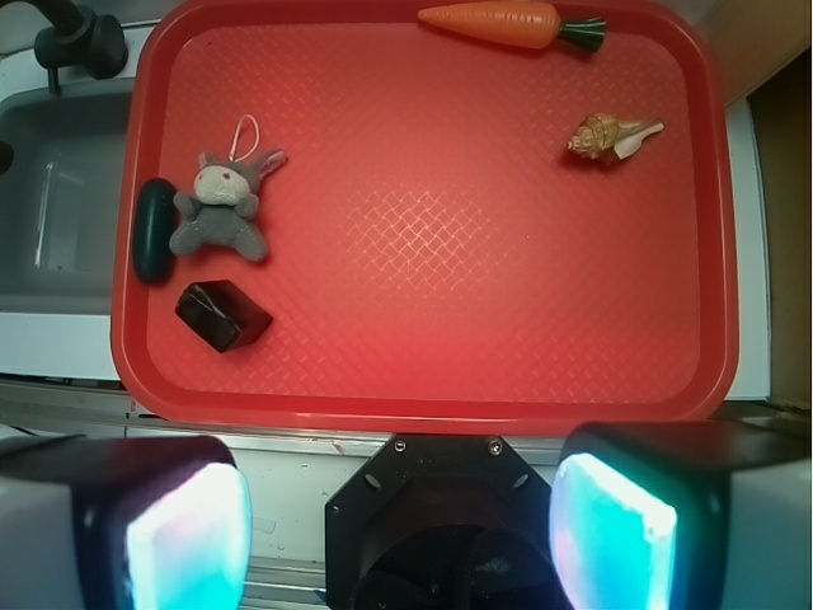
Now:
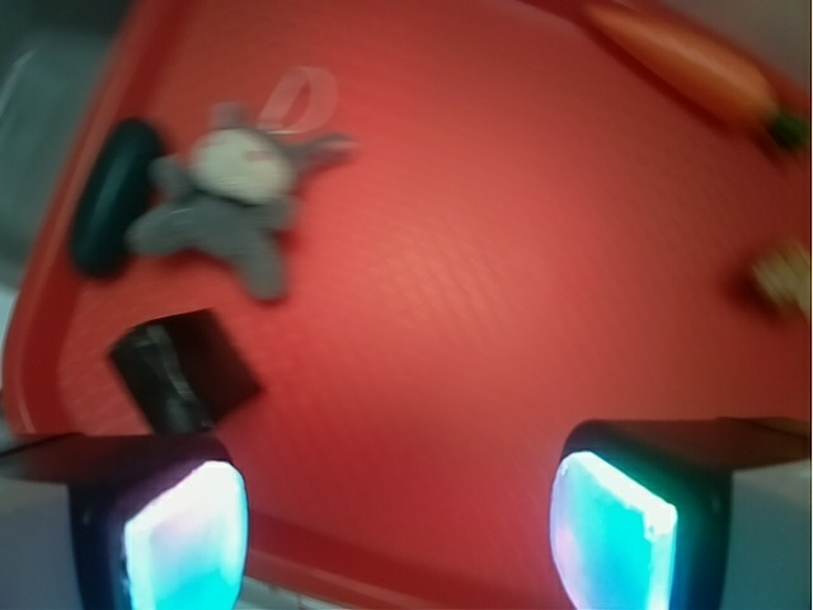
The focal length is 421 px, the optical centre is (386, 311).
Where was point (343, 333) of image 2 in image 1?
[314, 270]
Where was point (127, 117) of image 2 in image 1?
[147, 179]
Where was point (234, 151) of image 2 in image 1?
[214, 177]
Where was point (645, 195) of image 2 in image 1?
[489, 120]
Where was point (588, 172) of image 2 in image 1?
[445, 119]
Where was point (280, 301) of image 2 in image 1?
[267, 262]
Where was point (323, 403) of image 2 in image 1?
[314, 317]
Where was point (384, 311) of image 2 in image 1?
[336, 249]
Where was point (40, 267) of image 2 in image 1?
[120, 284]
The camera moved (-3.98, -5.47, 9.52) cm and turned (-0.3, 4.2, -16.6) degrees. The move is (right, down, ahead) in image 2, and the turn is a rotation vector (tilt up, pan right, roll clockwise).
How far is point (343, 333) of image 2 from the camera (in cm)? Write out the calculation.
In image 1: (314, 270)
Lens distortion: small
Without the rotation = (314, 270) rotated by (0.3, -4.2, 16.6) degrees = (298, 244)
Disparity in y = 244 - 333 = -89 px
Pixels from centre = 244 - 311 = -67 px
Depth = (focal length * move down - pixels from centre * move ahead) / disparity = (421 * (-5.47) - (-67) * 9.52) / (-89) = (-2302.87 - (-637.84)) / (-89) = -1665.03 / (-89) = 18.7 cm
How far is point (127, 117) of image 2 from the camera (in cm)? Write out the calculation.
In image 1: (147, 179)
Lens distortion: too large to triangulate
Depth by eye: about 18.1 cm
